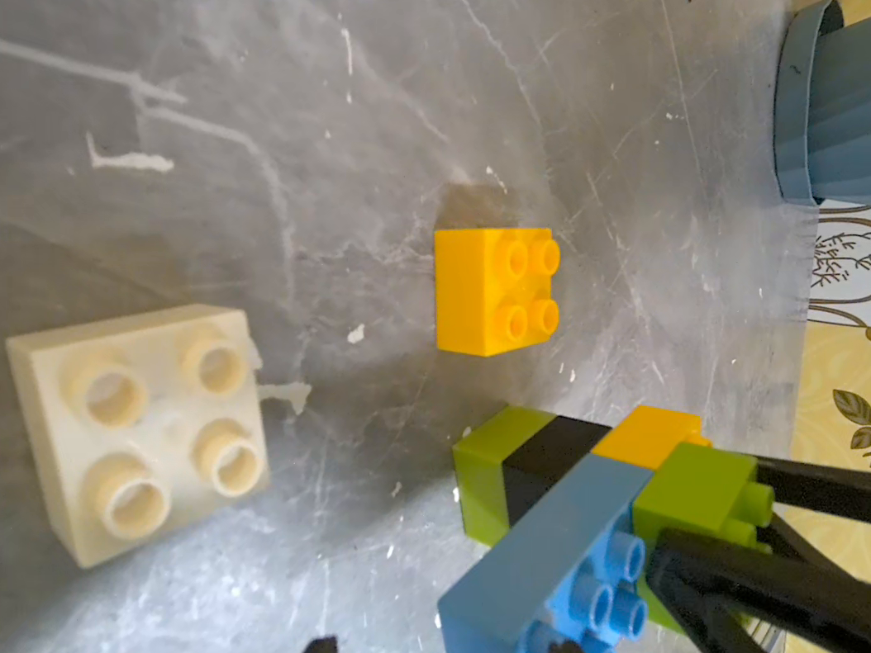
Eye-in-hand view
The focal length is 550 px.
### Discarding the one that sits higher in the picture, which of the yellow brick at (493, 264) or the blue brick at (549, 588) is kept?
The blue brick

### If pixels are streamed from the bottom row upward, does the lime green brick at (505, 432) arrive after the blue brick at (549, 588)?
Yes

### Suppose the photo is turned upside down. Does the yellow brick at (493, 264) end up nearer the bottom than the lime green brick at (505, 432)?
Yes

